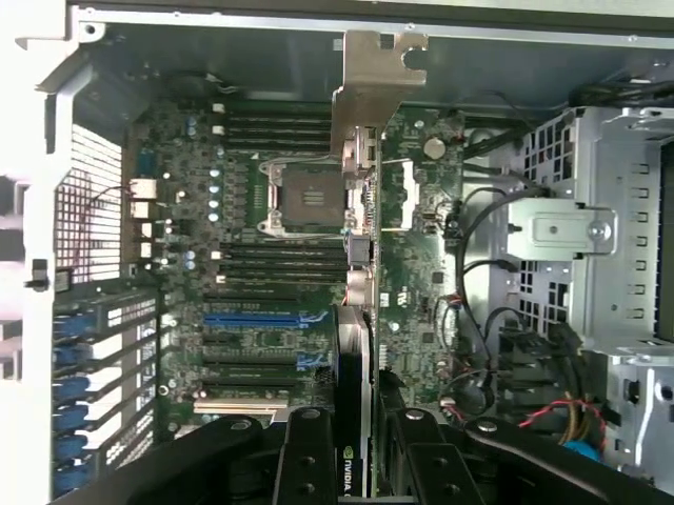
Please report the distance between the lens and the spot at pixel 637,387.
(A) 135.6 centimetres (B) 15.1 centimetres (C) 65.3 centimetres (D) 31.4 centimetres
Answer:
(D) 31.4 centimetres
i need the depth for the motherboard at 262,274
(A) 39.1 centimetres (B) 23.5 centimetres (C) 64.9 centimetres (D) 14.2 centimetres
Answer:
(A) 39.1 centimetres
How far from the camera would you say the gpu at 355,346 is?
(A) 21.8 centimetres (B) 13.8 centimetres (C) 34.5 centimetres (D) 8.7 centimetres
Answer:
(B) 13.8 centimetres
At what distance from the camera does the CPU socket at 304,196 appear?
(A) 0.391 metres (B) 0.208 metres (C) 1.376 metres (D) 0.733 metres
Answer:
(A) 0.391 metres
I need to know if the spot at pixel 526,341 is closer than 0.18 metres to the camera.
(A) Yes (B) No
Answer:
(B) No
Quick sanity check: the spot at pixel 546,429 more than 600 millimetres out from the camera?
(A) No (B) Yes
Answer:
(A) No
